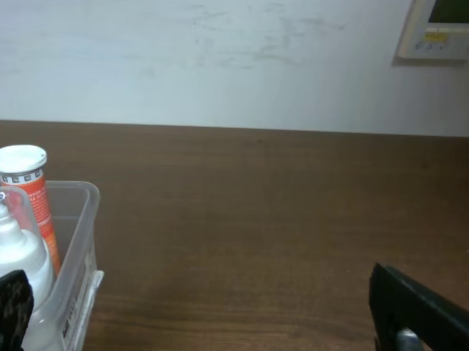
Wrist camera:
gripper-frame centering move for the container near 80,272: left: 2.7 inches and down: 3.0 inches
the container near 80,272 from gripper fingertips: 5.3 inches
